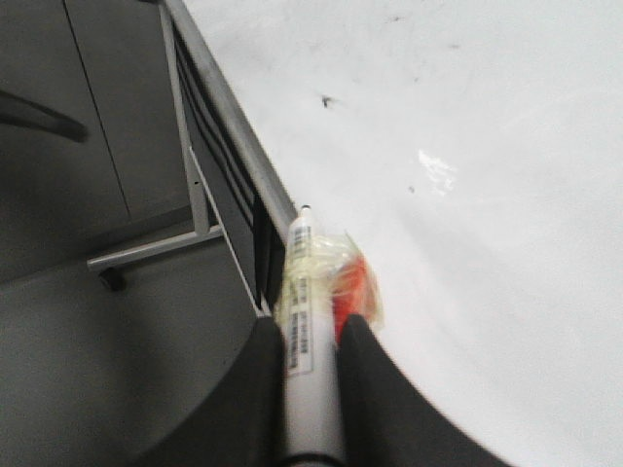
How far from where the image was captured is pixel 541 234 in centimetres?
23.3

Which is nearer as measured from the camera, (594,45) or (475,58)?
(594,45)

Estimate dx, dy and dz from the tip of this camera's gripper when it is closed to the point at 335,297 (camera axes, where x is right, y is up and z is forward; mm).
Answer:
(5, 11, 14)

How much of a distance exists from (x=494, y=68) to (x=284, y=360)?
23.2cm

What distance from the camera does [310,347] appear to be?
102mm

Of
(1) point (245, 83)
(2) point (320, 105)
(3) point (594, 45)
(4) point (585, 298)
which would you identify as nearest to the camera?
(4) point (585, 298)

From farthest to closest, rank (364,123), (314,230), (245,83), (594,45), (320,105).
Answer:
1. (245,83)
2. (320,105)
3. (364,123)
4. (594,45)
5. (314,230)

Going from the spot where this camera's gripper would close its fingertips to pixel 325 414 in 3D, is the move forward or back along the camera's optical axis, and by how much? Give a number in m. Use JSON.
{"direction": "back", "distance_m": 0.031}

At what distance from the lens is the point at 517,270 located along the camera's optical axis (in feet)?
0.773

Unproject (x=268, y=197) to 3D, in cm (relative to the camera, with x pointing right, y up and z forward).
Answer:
(-3.5, 1.9, 35.6)

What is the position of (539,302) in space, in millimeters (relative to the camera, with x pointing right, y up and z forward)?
(106, -37, 226)

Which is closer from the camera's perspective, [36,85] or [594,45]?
[594,45]

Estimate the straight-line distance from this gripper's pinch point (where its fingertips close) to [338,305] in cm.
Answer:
1.6

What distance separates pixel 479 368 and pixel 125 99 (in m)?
0.970

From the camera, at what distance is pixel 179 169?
3.970 feet

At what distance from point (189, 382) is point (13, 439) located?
386 millimetres

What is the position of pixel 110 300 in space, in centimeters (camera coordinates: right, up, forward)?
(-55.3, -20.8, 129.6)

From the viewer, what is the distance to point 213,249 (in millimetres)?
1411

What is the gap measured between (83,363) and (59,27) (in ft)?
2.559

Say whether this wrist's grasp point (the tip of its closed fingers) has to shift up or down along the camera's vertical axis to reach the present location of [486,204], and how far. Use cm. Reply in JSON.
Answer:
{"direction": "up", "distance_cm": 4.2}

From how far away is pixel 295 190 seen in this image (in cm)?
34.4

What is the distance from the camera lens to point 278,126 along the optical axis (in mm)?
374

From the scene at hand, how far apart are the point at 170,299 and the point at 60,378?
31.2cm

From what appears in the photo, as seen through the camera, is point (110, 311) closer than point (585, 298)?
No

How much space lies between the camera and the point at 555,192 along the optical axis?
0.234 metres

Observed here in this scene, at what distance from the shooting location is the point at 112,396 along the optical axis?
113.8 centimetres

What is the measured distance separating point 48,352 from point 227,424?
1333mm
